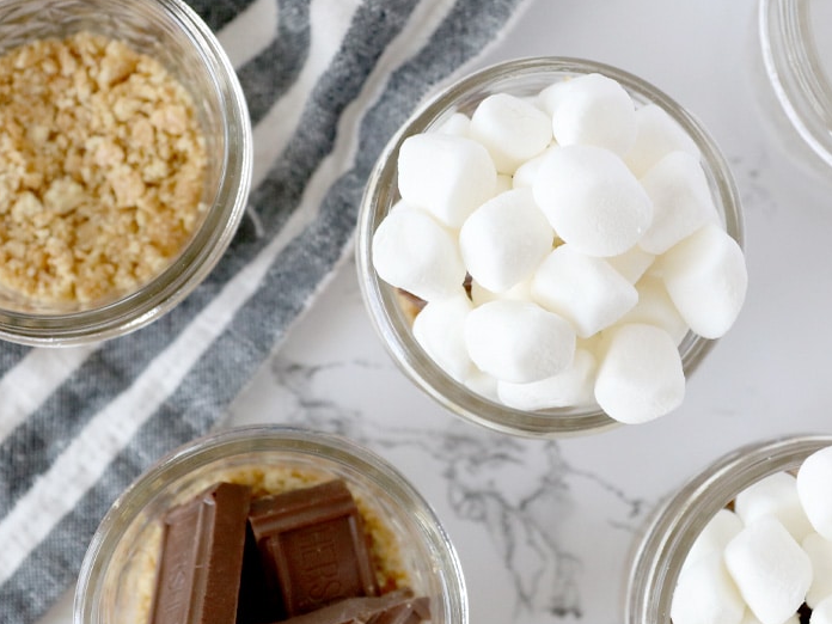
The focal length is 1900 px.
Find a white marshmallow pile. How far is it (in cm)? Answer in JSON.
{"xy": [561, 249], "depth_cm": 30.9}
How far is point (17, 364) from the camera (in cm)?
36.7
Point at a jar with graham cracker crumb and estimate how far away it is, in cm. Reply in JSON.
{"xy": [53, 150], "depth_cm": 36.1}
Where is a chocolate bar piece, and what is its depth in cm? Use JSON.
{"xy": [196, 594], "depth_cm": 32.5}
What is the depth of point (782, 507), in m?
0.328
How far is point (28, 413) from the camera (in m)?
0.367
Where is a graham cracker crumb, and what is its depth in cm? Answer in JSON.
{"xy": [71, 167], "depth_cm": 36.0}
